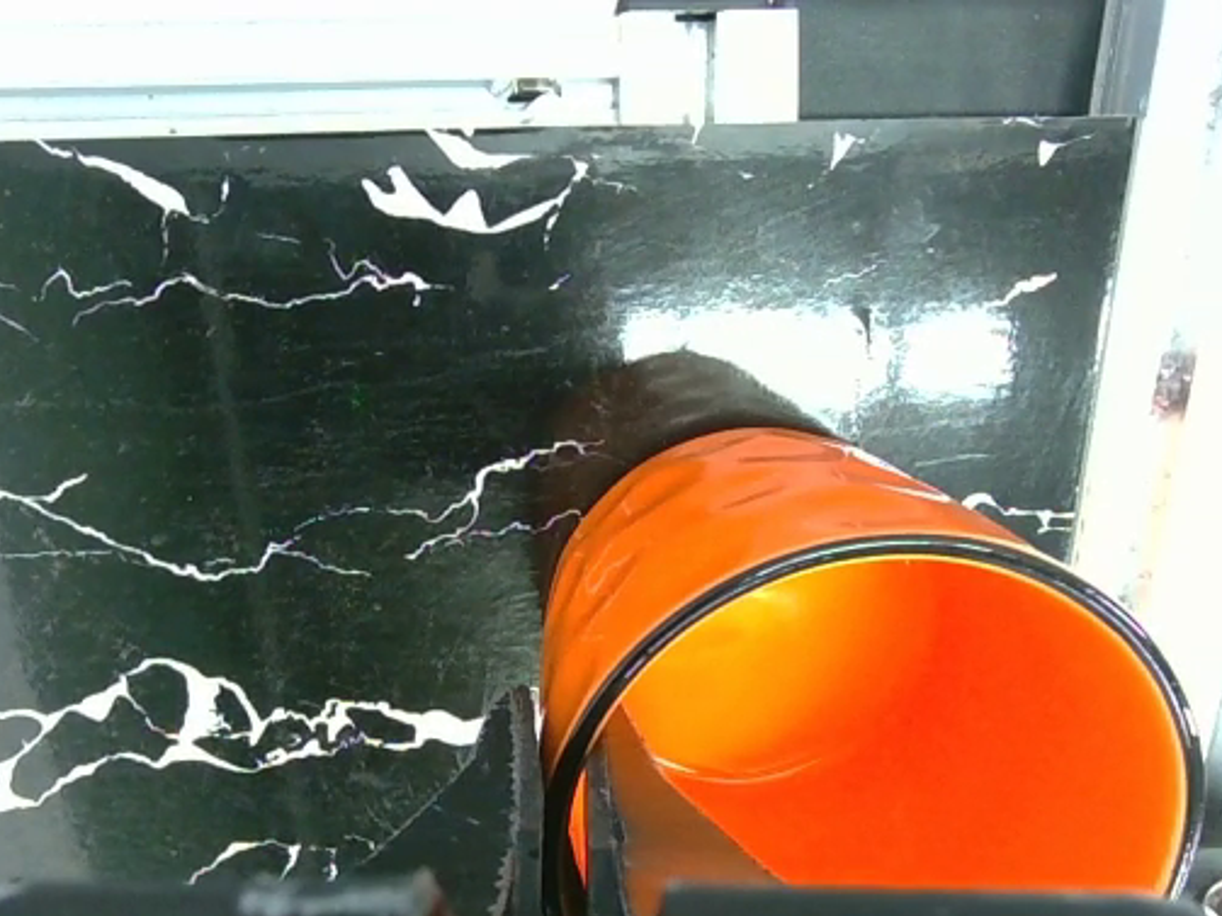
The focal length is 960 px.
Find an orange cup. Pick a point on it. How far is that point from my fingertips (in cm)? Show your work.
Where the fingertips would meet: pixel (566, 717), depth ≈ 14.9 cm
Orange cup: pixel (895, 703), depth ≈ 18.3 cm
Forward = object depth - fingertip depth = 18.3 - 14.9 = 3.4 cm
Right of the fingertips ≈ 6.3 cm
Down from the fingertips ≈ 0.2 cm
Straight-line distance = sqrt(forward^2 + right^2 + down^2) = sqrt(3.4^2 + 6.3^2 + 0.2^2) = 7.2 cm
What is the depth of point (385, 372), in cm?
18.3
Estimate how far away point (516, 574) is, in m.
0.20
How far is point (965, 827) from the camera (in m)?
0.16
